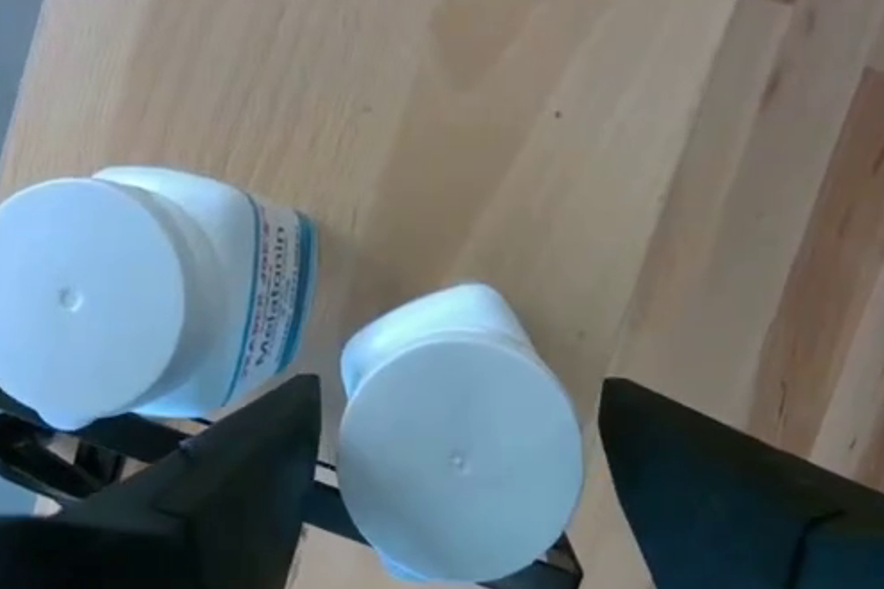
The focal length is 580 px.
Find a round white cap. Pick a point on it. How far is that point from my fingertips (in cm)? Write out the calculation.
Where the fingertips would meet: pixel (473, 406), depth ≈ 11.0 cm
Round white cap: pixel (458, 452), depth ≈ 8.6 cm
Ahead = object depth − fingertip depth = 8.6 − 11.0 = -2.4 cm
Right of the fingertips ≈ -0.4 cm
Down from the fingertips ≈ 0.3 cm
Total distance = √(ahead² + right² + down²) = √((-2.4)² + (-0.4)² + 0.3²) = 2.5 cm
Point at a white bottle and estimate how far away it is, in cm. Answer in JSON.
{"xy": [136, 284], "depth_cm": 9.2}
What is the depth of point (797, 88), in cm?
30.0
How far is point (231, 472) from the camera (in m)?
0.068
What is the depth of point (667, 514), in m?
0.085
